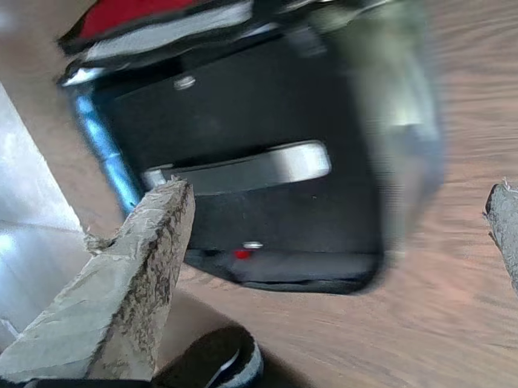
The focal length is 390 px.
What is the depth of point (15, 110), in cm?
73.5
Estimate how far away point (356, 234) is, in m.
0.30
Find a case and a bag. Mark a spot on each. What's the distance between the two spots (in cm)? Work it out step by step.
Case: pixel (259, 109), depth ≈ 28.7 cm
Bag: pixel (405, 121), depth ≈ 38.8 cm
Offset in the image plane ≈ 13.2 cm
Depth offset = 38.8 - 28.7 = 10.1 cm
Total distance = √(offset in the image plane² + depth offset²) = √(13.2² + 10.1²) = 16.6 cm
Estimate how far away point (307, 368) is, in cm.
67.4
